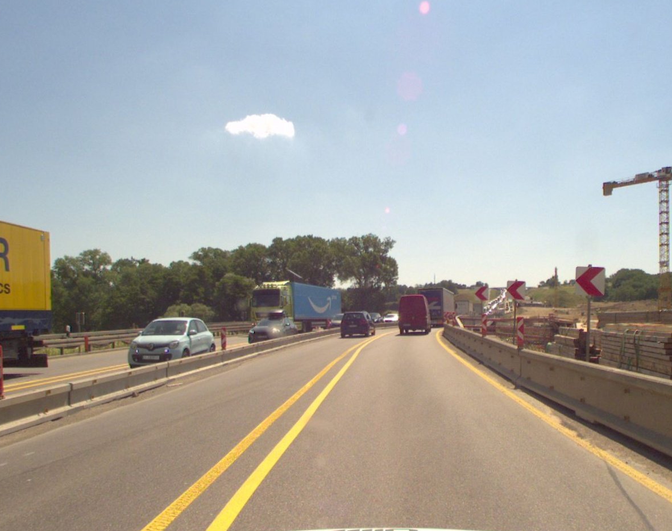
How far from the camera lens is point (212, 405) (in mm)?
9617

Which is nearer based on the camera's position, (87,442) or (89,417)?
(87,442)

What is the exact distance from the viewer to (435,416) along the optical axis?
27.6 feet

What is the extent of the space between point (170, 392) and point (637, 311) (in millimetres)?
19758

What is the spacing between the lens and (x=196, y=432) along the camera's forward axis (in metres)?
7.36

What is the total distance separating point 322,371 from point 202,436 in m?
8.18

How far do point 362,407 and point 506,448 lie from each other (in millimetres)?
3395

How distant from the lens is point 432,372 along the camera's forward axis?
14.6 meters

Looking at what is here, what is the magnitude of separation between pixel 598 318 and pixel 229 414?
2050cm

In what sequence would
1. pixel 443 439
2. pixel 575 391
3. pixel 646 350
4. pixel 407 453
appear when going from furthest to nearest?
1. pixel 646 350
2. pixel 575 391
3. pixel 443 439
4. pixel 407 453

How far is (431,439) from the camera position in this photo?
268 inches

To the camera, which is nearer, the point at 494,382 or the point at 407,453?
the point at 407,453

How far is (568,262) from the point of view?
382 inches

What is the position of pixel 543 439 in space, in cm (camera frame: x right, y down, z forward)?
(268, 221, 675)

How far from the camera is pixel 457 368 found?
1543 centimetres

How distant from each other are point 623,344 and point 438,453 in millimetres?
9848

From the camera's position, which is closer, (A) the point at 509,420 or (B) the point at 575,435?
(B) the point at 575,435

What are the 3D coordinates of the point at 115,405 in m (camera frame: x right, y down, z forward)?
(-3.92, 2.49, 9.90)

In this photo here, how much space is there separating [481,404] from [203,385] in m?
6.41

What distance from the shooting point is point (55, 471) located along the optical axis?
559 centimetres

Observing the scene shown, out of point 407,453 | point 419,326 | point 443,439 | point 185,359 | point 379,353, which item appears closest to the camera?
point 407,453

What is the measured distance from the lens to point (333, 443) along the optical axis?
22.0 ft

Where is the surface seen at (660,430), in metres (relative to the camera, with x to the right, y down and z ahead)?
(3.62, 1.81, 5.78)
